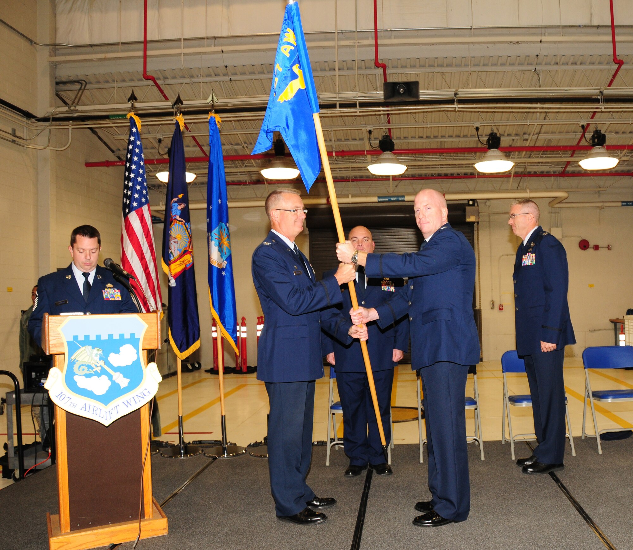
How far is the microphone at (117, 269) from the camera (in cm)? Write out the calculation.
Edge pixels: (106, 258), (135, 280)
Physical size across the line of sight ≈ 18.7 cm
Apparent size = √((135 − 106)² + (280 − 258)²) = 36 px
Focal length ≈ 520 px
Depth = focal length × physical size ÷ apparent size = 520 × 18.7 ÷ 36 = 270.1 cm
